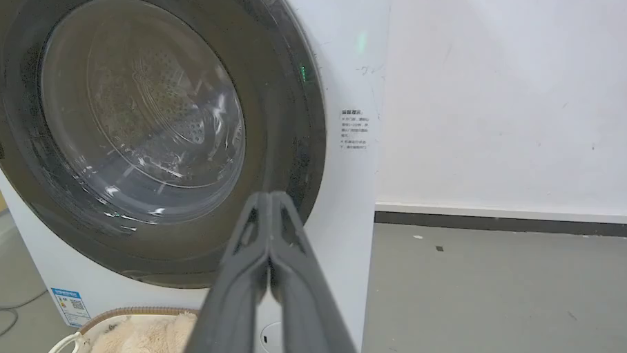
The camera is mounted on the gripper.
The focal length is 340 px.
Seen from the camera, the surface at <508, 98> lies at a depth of 0.848 m.
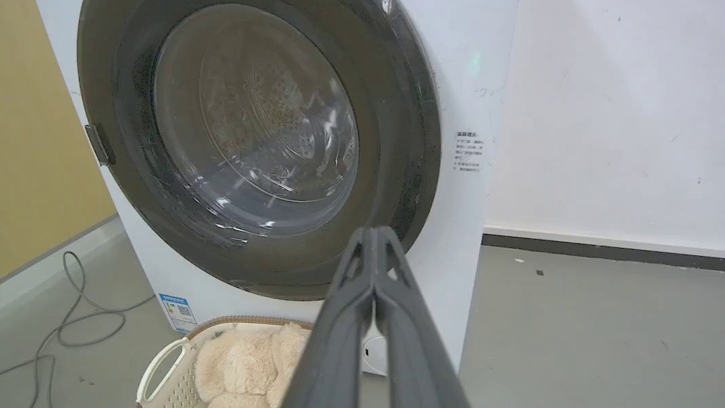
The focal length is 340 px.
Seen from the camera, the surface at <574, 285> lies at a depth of 0.841 m.
